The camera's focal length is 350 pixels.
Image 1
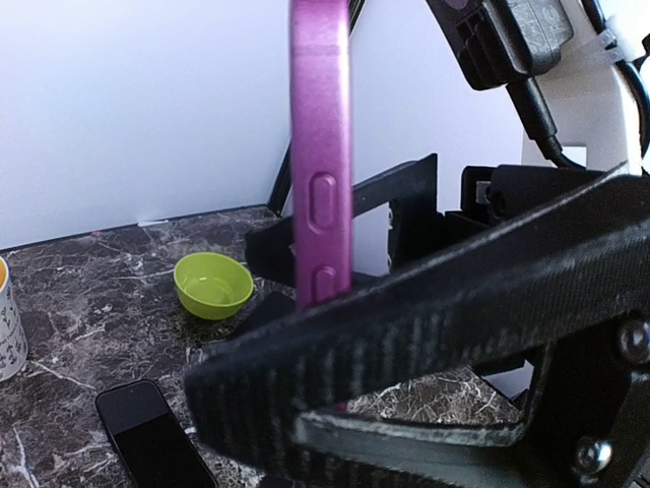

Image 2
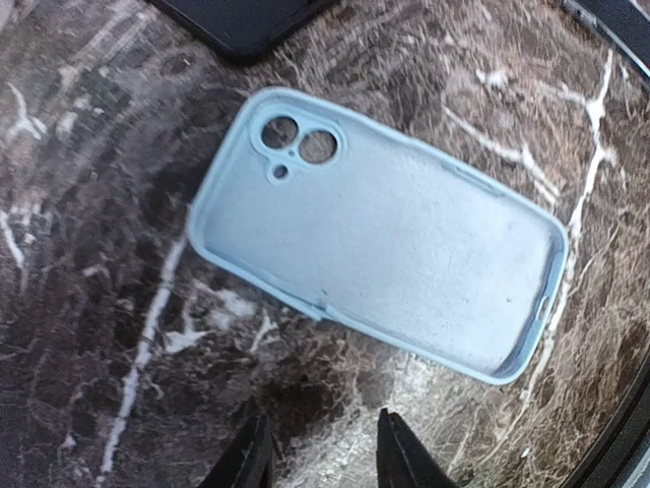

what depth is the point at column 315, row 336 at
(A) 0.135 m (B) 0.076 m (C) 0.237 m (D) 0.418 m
A
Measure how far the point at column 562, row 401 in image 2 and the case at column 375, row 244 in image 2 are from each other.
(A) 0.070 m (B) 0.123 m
B
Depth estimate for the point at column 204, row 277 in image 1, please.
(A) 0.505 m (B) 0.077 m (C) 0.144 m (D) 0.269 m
A
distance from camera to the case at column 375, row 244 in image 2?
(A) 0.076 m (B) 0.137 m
B
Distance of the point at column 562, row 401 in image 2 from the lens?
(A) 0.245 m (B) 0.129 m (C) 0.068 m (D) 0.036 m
B
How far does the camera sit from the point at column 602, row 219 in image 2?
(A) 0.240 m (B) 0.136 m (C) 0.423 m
B
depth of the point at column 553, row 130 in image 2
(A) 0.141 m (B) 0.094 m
A
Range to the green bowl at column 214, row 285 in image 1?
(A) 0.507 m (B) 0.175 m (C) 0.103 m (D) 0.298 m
A
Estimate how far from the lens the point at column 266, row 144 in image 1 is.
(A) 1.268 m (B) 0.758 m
B
